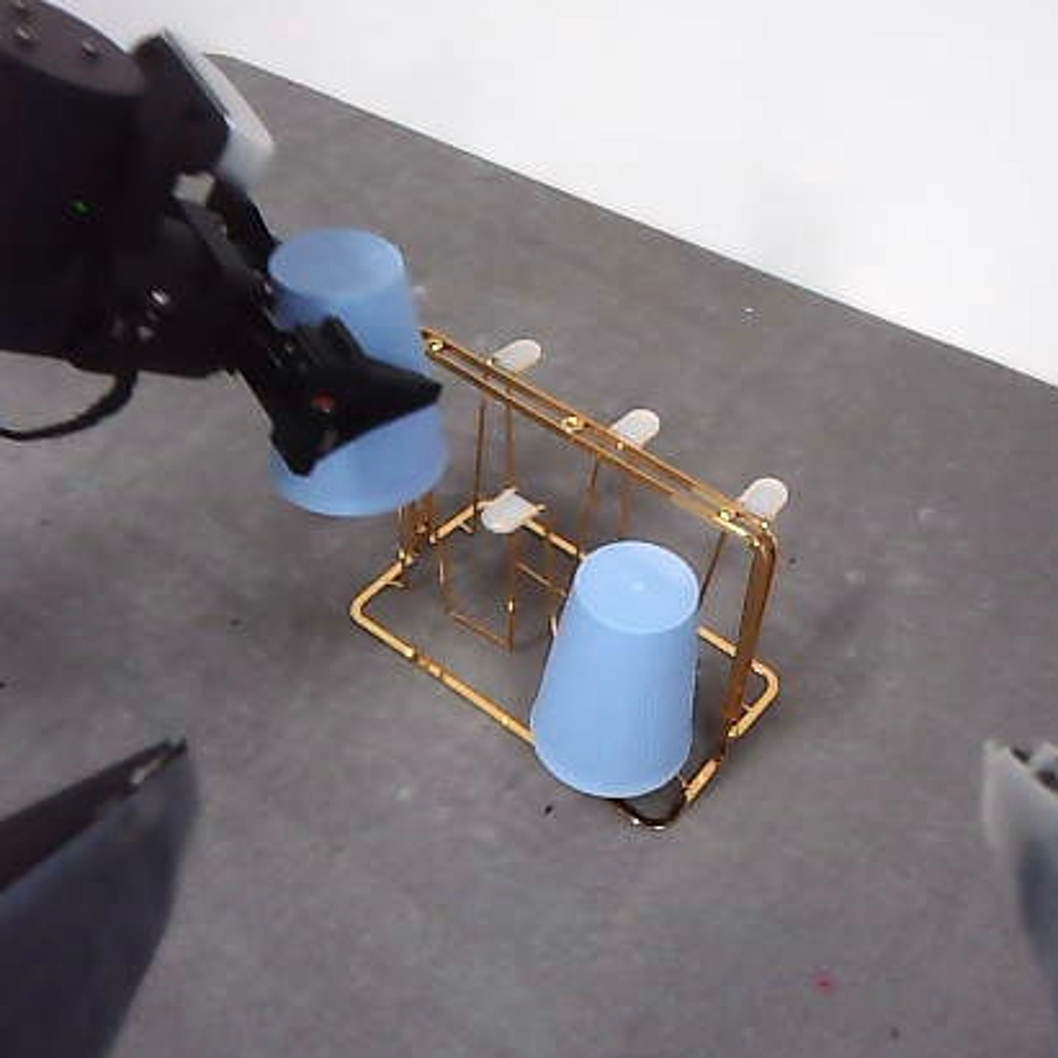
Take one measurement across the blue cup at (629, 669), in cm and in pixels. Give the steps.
Physical span ~ 6.8 cm
Opposite edges: (547, 664), (693, 673)
Span in the image = sqrt((693 - 547)**2 + (673 - 664)**2) = 146 px
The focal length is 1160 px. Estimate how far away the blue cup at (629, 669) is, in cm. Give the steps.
Distance = focal length * physical span / span in the image = 1160 * 6.8 / 146 = 54.0 cm
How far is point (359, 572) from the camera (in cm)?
69.5
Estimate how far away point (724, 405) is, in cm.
82.9
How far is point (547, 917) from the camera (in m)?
0.558
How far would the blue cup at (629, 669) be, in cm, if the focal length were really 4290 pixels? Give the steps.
Distance = focal length * physical span / span in the image = 4290 * 6.8 / 146 = 199.8 cm
